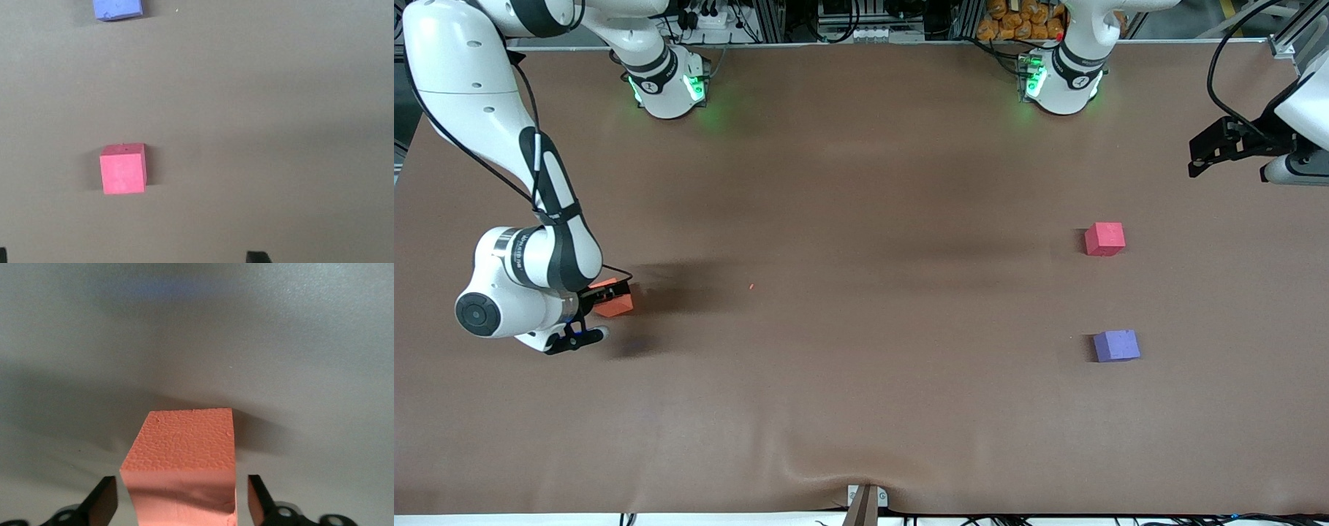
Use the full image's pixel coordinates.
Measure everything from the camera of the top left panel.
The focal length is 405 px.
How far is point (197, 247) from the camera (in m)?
0.66
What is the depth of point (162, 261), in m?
0.67
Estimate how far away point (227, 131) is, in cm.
62.5
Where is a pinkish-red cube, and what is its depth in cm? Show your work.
Pixel: (122, 172)
Opposite edges: (121, 143), (125, 193)
Size in the image = √((125 − 121)² + (193 − 143)²) = 50 px
Actual size ≈ 7.5 cm
Distance from the camera = focal length × actual size / size in the image = 405 × 7.5 / 50 = 60.8 cm
